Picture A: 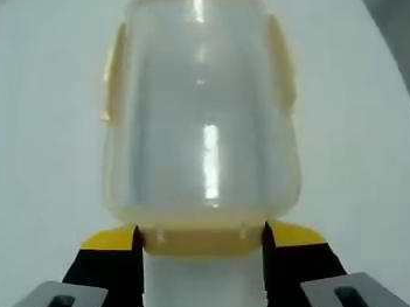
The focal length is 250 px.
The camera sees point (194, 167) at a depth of 18.8 cm.
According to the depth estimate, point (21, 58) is 23.9 cm from the camera.
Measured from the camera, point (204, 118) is 19.4 cm away.
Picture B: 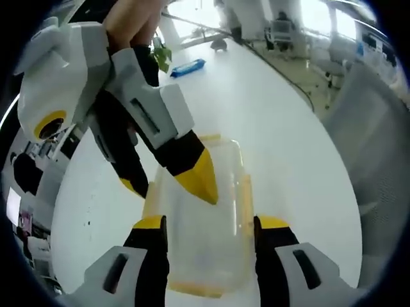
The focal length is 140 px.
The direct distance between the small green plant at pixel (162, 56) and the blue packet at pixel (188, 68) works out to 14.0 cm.
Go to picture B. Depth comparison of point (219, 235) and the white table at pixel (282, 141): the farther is the white table at pixel (282, 141).
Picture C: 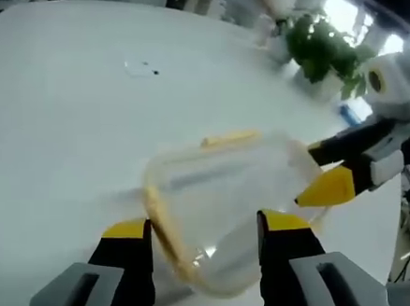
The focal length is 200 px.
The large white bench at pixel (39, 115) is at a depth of 17.9 cm.
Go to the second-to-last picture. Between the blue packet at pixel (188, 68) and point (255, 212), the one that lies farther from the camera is the blue packet at pixel (188, 68).
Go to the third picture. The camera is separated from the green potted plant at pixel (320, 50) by 49.2 cm.
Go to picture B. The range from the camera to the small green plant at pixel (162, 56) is 48.6 cm.
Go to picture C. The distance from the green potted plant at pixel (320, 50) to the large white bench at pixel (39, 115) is 71.2 cm.
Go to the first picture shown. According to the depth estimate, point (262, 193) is 18.5 cm from the camera.
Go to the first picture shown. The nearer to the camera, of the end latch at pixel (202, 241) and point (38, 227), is the end latch at pixel (202, 241).
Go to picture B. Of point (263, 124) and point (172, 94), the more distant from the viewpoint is point (263, 124).
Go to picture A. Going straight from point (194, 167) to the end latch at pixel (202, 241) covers 7.9 cm.
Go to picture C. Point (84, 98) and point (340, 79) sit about 69.5 cm from each other.
